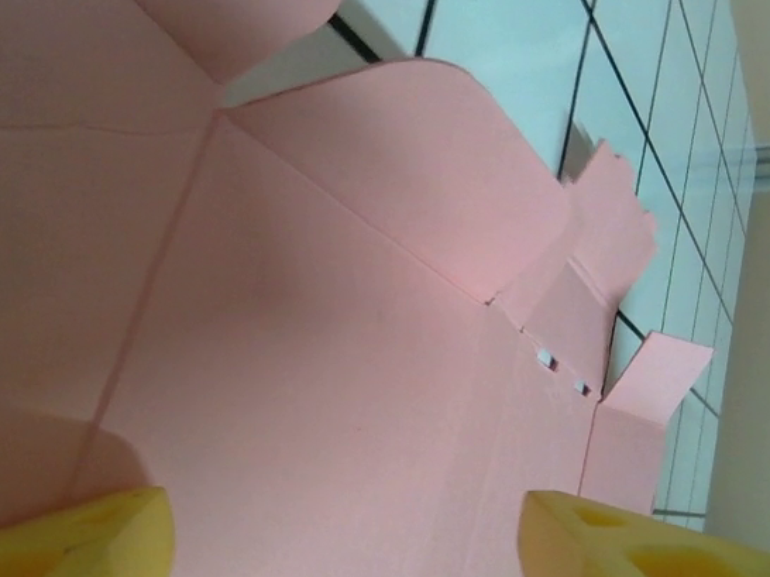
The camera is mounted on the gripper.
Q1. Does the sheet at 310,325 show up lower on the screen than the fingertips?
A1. no

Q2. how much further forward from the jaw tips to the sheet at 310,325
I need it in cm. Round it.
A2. 4

